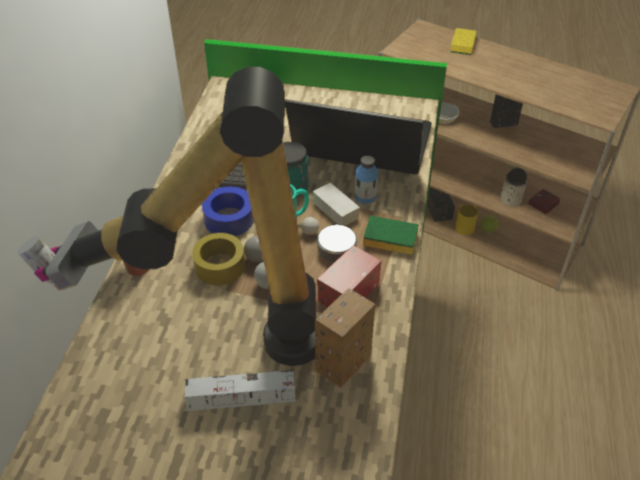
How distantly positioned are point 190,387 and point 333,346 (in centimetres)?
26.4

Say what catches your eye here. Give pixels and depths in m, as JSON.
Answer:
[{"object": "can", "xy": [335, 242], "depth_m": 1.550}, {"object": "sponge", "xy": [390, 234], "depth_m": 1.577}]

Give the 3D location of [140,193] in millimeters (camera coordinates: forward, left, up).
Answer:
(1139, 282, 73)

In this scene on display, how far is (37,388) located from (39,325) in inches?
5.46

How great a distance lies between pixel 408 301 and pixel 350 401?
26.7cm

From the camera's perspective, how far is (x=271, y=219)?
1.128m

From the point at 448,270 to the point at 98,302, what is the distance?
1.509 m

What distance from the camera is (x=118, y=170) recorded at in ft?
5.854

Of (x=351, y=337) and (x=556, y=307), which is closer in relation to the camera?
(x=351, y=337)

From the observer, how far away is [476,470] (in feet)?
6.938

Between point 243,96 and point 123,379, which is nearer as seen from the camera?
point 243,96

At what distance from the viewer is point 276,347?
4.449 ft

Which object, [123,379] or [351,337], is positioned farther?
[123,379]

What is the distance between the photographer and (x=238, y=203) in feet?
5.451

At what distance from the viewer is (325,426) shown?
1.279m

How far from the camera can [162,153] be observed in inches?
81.39

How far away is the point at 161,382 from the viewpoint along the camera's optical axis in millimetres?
1343

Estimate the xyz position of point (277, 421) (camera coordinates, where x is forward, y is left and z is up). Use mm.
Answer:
(1286, 75, -322)
